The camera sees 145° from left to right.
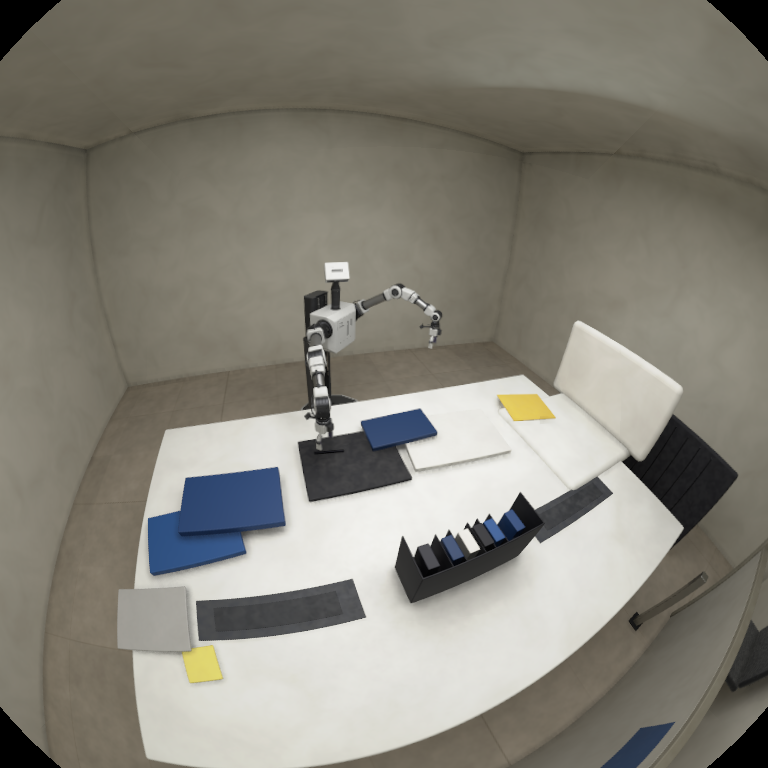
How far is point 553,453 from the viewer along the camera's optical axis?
1.477 meters

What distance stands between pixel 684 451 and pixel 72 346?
526.2cm

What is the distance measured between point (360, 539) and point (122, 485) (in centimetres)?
225.4

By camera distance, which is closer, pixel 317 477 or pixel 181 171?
pixel 317 477

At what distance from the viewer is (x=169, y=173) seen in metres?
1.979

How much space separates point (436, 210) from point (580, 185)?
1.811 meters

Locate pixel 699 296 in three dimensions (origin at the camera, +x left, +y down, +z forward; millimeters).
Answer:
(-2775, -770, 1529)

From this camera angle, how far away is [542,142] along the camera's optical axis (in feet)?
7.777

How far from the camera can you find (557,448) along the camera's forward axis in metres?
1.511

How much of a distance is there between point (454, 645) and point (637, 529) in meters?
1.106

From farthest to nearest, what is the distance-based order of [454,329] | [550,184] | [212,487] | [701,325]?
[454,329]
[550,184]
[701,325]
[212,487]

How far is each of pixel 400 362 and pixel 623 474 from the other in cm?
286.6

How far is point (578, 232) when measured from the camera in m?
2.685

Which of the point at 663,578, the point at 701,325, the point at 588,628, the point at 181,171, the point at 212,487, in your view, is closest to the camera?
the point at 588,628

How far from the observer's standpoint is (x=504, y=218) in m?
3.522

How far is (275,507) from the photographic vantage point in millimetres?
1085

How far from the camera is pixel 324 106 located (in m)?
2.098

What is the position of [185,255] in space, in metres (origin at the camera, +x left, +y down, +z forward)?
(2.104, -1.362, 2.524)

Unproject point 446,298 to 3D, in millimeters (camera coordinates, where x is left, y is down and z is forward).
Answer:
(-847, -1159, 3930)

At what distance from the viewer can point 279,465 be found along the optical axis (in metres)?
1.365

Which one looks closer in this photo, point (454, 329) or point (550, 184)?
point (550, 184)

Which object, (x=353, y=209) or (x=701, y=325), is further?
(x=353, y=209)

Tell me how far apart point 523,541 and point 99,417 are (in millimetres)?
3762
